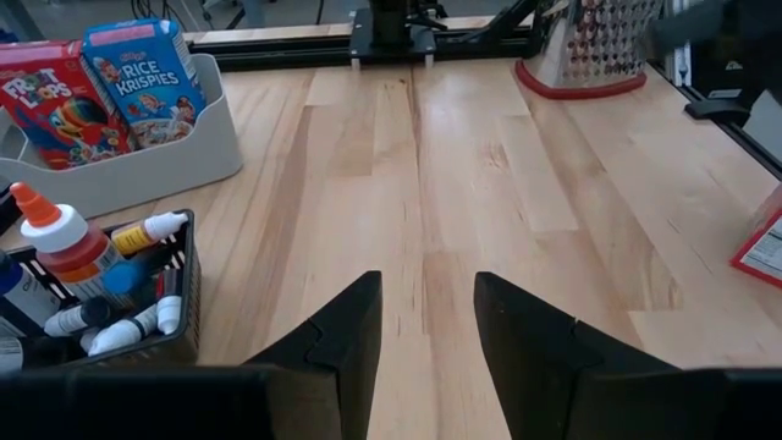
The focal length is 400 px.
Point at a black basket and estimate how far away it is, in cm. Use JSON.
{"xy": [172, 348], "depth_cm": 23.0}
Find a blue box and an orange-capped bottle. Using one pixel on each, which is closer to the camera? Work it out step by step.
Blue box: pixel (137, 55), depth ≈ 35.4 cm
Orange-capped bottle: pixel (77, 252), depth ≈ 23.3 cm
Depths: 23.3 < 35.4
Closer: orange-capped bottle
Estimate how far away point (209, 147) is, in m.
0.38
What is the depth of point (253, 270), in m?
0.32
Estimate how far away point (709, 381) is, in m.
0.04
